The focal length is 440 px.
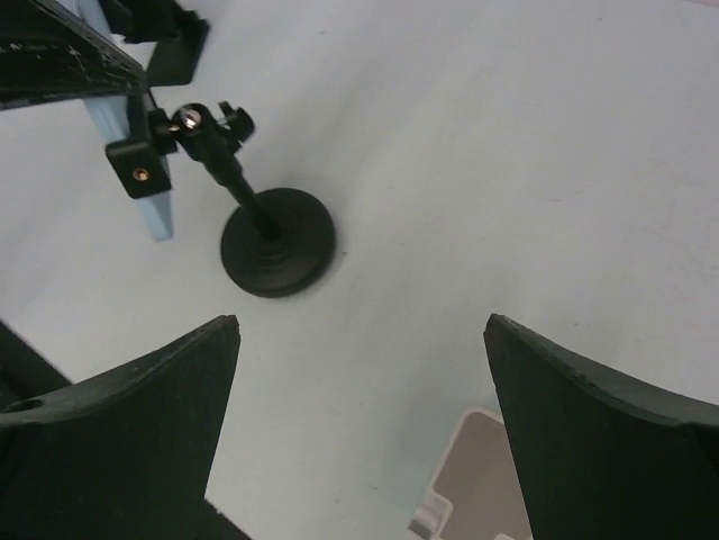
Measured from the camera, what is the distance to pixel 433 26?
0.539 meters

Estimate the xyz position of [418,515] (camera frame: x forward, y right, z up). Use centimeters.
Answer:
(27.5, 3.4, -15.3)

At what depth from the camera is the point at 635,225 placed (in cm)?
39.8

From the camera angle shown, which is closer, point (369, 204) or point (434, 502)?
point (434, 502)

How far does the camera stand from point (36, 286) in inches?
18.93

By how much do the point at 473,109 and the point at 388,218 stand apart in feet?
0.527

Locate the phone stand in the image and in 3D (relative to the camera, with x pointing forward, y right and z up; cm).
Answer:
[278,242], at (41.3, -8.1, 2.9)

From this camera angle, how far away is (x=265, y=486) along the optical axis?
1.186ft

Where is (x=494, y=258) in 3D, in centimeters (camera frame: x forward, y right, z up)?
(40.7, 12.1, 1.4)

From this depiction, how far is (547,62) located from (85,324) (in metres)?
0.574

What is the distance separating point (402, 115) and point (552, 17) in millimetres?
219

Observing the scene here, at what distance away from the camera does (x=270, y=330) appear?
0.415 m

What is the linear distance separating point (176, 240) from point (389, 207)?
23.2 centimetres

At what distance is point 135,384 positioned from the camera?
0.087 m

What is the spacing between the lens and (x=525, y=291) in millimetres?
390

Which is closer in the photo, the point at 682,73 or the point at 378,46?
the point at 682,73

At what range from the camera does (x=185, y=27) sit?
1.961 feet

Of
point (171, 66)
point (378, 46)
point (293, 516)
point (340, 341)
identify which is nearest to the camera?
point (293, 516)
